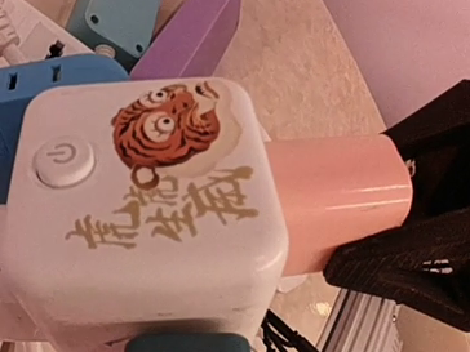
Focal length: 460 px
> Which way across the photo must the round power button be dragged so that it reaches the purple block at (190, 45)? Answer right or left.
Right
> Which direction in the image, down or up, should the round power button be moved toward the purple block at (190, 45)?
Up
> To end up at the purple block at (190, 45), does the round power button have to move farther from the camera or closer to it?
Farther
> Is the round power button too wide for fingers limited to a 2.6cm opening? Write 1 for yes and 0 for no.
0
